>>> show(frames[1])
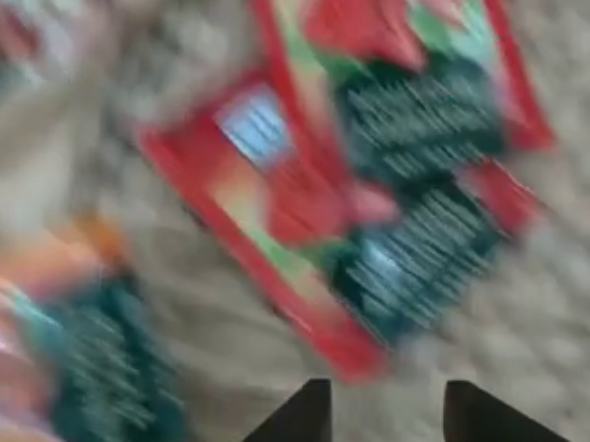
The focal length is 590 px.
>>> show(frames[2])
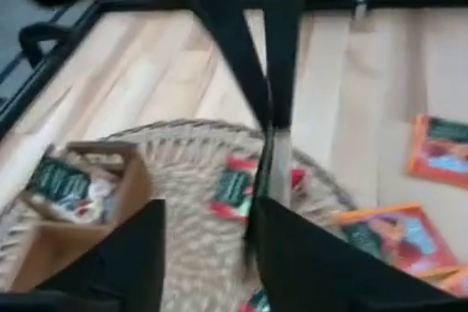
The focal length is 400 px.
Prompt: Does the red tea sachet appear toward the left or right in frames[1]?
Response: right

